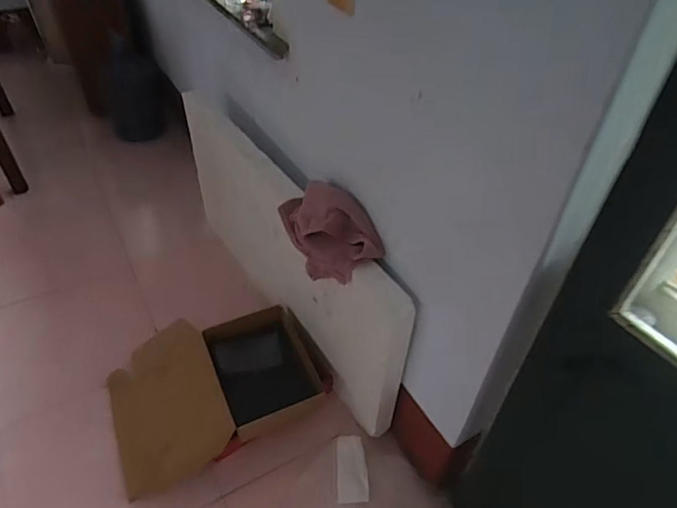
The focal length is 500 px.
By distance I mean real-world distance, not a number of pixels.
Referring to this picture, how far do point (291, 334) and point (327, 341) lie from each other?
9.14 inches

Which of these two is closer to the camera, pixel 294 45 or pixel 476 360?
pixel 476 360

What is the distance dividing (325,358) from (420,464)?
428 mm

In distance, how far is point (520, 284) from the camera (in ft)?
2.70

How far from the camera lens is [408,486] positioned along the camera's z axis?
1.41 meters

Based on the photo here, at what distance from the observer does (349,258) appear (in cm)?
118.4

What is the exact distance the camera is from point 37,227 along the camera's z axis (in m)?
2.33

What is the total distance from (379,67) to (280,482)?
1139mm

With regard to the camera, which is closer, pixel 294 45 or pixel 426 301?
pixel 426 301

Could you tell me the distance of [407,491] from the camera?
1404 mm

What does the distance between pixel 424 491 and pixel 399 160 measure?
0.94 meters

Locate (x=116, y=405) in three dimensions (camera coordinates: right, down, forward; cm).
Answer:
(-69.0, 46.9, 154.3)

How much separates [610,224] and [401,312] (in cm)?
53.1

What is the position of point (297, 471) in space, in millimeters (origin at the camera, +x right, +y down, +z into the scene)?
(-117, 628, 1435)

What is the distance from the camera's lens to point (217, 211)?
212.1 centimetres

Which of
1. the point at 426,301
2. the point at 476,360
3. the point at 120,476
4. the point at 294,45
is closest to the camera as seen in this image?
the point at 476,360

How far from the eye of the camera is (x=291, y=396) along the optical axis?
59.63 inches

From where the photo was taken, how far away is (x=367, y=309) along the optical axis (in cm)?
116.7

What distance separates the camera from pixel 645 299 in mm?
718

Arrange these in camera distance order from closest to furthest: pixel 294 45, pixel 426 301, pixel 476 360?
pixel 476 360 → pixel 426 301 → pixel 294 45

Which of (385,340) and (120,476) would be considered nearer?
(385,340)

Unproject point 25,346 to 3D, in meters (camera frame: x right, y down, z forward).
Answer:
(-1.145, 0.338, 1.818)

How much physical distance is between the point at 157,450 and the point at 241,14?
125.1 cm
